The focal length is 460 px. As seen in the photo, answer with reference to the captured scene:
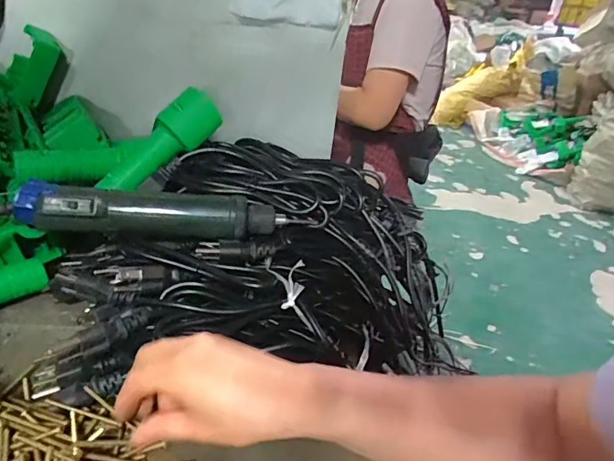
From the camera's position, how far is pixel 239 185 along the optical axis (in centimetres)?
45.3

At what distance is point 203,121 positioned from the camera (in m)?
0.47

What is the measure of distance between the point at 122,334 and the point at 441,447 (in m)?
0.24

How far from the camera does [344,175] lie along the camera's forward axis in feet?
1.52

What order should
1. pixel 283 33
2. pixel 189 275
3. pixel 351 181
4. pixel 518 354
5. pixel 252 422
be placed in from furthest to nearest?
pixel 518 354 > pixel 283 33 > pixel 351 181 > pixel 189 275 > pixel 252 422

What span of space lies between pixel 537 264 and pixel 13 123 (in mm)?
1955

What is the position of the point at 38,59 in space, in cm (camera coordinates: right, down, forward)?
(-30.5, -19.4, 50.4)

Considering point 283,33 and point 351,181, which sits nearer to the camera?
point 351,181

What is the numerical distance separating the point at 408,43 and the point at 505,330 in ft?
3.50

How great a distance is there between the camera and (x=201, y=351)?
284mm

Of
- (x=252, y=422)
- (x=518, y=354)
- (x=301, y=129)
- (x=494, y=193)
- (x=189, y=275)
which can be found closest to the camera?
(x=252, y=422)

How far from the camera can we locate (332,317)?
0.42 m

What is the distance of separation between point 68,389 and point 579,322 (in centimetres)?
175.8

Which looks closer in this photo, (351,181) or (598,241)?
(351,181)

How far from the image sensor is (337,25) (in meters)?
0.53

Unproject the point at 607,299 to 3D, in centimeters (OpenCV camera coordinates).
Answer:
(111.5, 25.8, 176.6)

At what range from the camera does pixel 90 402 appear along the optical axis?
1.076 ft

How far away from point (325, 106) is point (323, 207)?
0.19m

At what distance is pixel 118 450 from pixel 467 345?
54.73 inches

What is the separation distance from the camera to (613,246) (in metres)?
2.06

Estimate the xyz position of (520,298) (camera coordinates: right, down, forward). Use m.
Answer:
(0.803, 0.257, 1.772)

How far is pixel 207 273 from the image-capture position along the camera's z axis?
39.5 cm

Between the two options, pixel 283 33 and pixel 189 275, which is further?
pixel 283 33
